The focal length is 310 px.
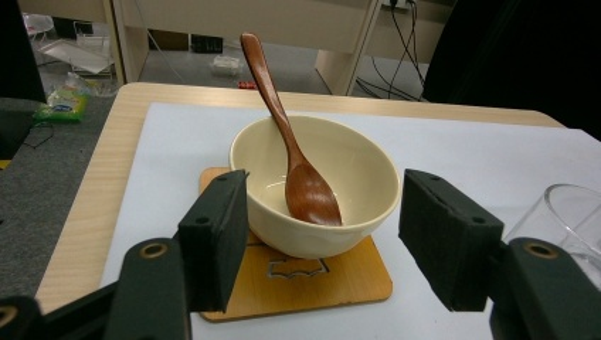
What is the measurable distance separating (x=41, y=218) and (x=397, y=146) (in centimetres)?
107.9

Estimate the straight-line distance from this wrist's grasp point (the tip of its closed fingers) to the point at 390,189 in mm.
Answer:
120

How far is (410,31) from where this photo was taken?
64.63 inches

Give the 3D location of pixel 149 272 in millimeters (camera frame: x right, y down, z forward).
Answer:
(-29, 20, 59)

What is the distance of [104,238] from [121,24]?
1472 millimetres

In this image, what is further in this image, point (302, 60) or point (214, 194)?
point (302, 60)

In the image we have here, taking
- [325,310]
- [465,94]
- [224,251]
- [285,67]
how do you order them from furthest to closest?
1. [285,67]
2. [465,94]
3. [325,310]
4. [224,251]

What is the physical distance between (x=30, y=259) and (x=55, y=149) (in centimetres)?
49.8

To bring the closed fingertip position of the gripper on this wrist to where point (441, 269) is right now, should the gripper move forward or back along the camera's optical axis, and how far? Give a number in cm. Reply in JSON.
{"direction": "back", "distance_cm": 3.4}

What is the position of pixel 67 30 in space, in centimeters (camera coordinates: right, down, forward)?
(-133.0, -80.3, 174.4)

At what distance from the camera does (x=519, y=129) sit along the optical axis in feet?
1.642

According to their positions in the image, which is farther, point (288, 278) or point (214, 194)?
point (288, 278)

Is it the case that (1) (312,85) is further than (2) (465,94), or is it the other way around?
(1) (312,85)

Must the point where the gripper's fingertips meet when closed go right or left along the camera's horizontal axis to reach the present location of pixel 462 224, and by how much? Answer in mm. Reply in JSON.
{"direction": "right", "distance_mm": 28}

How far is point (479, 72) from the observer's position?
1395 millimetres

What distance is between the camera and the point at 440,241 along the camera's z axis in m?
0.080

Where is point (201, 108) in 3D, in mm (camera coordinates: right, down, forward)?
(-115, -74, 363)

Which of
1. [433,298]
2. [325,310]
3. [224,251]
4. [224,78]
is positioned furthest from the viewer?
[224,78]

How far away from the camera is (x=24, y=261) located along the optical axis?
2.716 feet

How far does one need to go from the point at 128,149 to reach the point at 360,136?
0.236 meters

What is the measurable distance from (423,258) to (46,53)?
2.075 metres

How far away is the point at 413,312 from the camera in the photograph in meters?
0.219

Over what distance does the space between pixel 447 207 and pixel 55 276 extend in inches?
9.85

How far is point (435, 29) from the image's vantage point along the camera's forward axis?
1.661 metres

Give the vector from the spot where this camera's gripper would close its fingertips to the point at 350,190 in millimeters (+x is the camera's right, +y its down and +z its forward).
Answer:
(34, 10, 149)

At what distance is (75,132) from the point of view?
1253mm

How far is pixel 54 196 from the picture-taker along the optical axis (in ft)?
3.287
